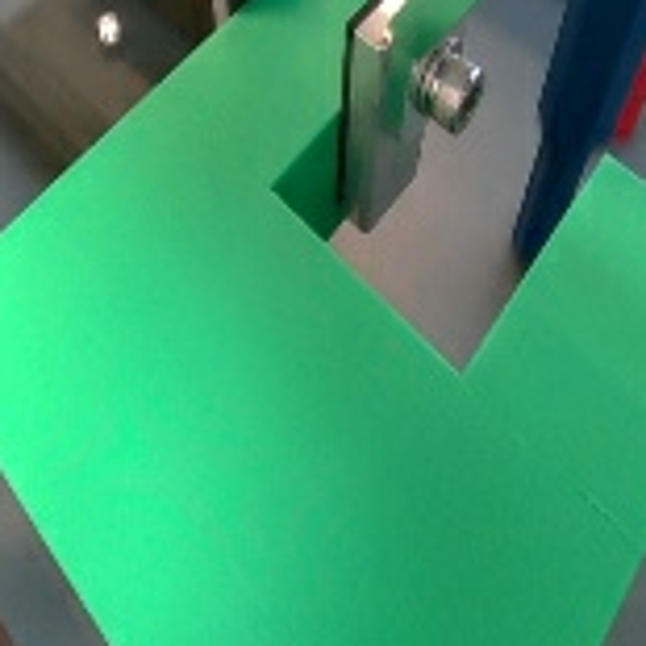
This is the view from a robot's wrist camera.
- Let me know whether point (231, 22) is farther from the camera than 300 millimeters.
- No
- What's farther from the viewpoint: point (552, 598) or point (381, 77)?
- Point (381, 77)
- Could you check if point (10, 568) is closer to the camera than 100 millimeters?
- No
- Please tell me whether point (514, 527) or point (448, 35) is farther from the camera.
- Point (448, 35)
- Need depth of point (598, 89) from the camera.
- ~178 millimeters
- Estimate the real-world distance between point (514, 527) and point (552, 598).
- ~8 millimeters
